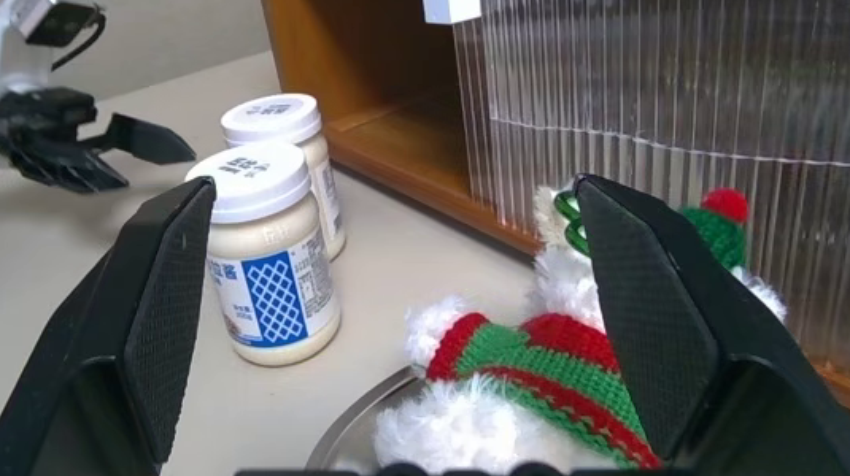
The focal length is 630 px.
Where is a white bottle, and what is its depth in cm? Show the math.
Position in the image: (269, 272)
Edge pixels: (242, 148), (290, 361)
Apparent size = sqrt((290 - 242)**2 + (361 - 148)**2) = 218 px
Actual size ~ 10.4 cm
Depth = focal length * actual size / apparent size = 630 * 10.4 / 218 = 30.1 cm
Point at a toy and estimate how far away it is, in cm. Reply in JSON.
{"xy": [534, 391], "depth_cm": 17.1}
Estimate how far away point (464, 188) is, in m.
0.37
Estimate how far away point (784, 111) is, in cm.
20.5
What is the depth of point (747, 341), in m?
0.07
